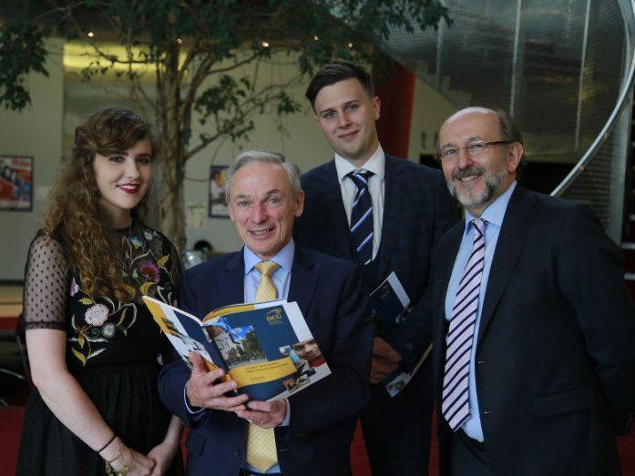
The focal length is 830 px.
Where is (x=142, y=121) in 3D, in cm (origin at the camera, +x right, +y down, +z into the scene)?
(-51, -34, 244)

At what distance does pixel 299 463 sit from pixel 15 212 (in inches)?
528

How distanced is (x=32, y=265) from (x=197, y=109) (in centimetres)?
464

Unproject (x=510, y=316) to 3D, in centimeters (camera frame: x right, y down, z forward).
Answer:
(54, 22, 233)

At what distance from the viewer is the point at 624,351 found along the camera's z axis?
2.30 metres

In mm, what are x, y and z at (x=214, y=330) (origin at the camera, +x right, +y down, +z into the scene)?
(-236, 213, 1908)

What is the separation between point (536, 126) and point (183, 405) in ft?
18.1

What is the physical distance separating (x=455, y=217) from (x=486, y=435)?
100 cm

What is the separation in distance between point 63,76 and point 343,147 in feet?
40.7

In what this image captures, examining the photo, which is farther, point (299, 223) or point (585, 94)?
point (585, 94)

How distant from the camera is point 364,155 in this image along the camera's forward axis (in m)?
3.05

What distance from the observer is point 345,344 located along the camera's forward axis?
7.53ft

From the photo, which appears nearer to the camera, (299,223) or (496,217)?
(496,217)

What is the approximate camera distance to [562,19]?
6.86m

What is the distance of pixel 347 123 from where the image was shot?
2.97m

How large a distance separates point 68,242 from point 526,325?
129cm

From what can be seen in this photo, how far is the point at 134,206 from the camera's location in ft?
8.04

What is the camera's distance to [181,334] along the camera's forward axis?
79.8 inches

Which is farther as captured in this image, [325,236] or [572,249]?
[325,236]

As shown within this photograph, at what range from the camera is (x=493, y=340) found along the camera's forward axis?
2352 millimetres

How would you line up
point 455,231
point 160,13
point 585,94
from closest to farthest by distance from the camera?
point 455,231
point 160,13
point 585,94

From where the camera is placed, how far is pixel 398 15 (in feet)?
20.8

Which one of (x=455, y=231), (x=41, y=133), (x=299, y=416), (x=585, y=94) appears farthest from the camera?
(x=41, y=133)
